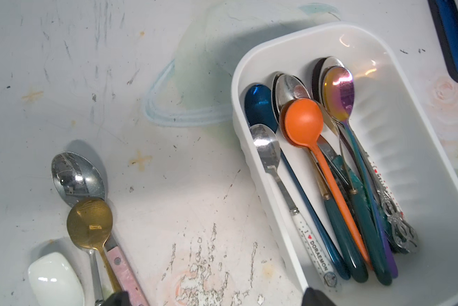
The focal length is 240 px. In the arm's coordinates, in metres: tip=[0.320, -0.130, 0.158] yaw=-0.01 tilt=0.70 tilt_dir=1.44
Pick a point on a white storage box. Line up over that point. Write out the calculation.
White storage box: pixel (426, 190)
Going straight down, the gripper lands at: (203, 245)
Error right in the image: about 0.213 m
Error up in the image: about 0.048 m
Image right, in the arm's axes = (cos(yaw), sin(yaw)) = (cos(-0.01), sin(-0.01)) = (1.000, -0.010)
Image up, in the arm's axes = (-sin(yaw), cos(yaw)) = (0.010, 1.000)
Move = error right * image right + error up * image up = 0.213 * (1.000, -0.010) + 0.048 * (0.010, 1.000) = (0.213, 0.046) m
Goal = tip + move = (0.320, -0.130) + (0.213, 0.046) = (0.533, -0.084) m
Length of the move = sqrt(0.213^2 + 0.046^2) = 0.218 m
Already lined up (within 0.02 m)? 0.218 >= 0.02, so no
